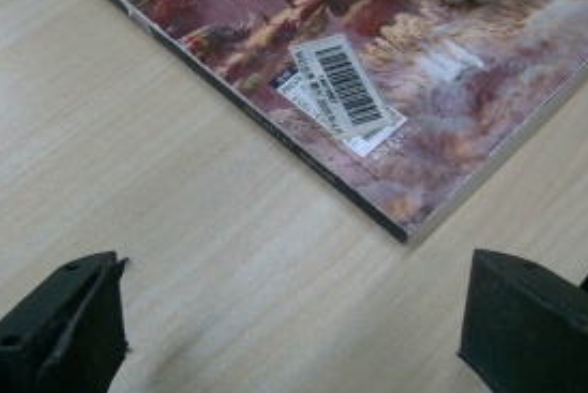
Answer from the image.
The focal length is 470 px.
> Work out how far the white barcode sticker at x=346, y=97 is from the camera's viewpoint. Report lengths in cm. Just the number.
14.1
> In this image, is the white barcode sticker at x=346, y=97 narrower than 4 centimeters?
yes
